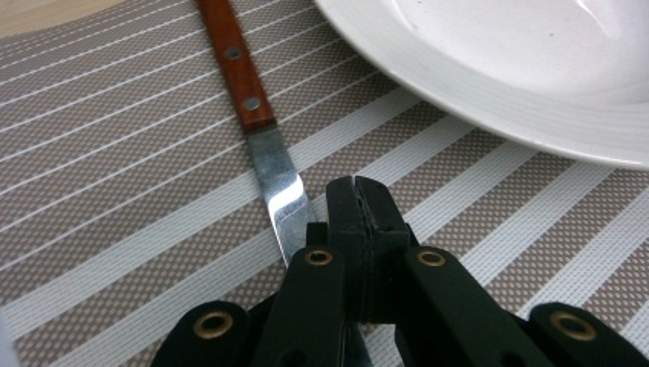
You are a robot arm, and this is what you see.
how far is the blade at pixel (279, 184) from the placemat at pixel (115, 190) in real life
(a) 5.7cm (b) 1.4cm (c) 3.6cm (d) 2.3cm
(a) 5.7cm
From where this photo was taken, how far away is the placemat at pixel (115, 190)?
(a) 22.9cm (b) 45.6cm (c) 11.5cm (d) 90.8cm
(c) 11.5cm
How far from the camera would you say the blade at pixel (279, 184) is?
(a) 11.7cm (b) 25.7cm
(a) 11.7cm
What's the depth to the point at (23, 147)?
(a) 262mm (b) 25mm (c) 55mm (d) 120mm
(d) 120mm
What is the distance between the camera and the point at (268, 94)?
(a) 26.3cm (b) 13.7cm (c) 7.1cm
(b) 13.7cm
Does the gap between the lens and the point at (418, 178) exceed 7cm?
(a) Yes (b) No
(a) Yes
